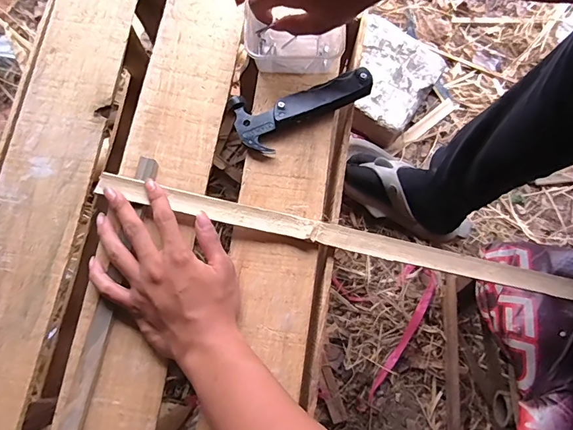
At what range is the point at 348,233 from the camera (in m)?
0.424

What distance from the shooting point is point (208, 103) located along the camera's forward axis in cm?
45.8

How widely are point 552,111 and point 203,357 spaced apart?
17.28 inches

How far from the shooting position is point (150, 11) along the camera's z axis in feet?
1.840

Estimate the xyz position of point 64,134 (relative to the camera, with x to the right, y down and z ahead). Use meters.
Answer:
(-0.233, -0.085, 0.437)

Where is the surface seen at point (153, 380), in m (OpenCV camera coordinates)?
(-0.125, 0.155, 0.388)

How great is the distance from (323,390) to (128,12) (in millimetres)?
613

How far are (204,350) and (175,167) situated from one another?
192 mm

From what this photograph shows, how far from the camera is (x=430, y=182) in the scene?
688 mm

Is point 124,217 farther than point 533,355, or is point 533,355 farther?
point 533,355

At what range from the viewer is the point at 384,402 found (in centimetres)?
70.6

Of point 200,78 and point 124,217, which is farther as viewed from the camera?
point 200,78

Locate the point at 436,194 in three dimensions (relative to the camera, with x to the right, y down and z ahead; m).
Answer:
(0.255, -0.034, 0.692)

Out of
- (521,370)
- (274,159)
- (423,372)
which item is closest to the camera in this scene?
(274,159)

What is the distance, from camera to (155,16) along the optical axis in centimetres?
56.8

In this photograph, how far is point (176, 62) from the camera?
0.464 metres

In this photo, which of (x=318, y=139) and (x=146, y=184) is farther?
(x=318, y=139)

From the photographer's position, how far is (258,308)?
0.410 meters

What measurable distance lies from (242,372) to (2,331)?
240 millimetres

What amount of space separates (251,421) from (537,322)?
40.0 cm

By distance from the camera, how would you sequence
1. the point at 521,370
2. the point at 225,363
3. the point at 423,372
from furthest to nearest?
the point at 423,372, the point at 521,370, the point at 225,363

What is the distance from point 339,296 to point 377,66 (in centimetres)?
44.1

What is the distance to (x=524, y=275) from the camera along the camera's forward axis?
42.9 cm
